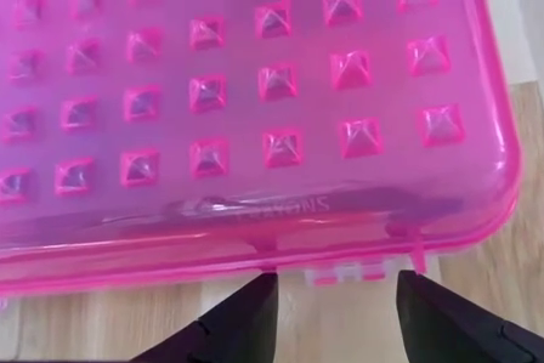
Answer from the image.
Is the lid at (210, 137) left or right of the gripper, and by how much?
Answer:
1.3 inches to the left
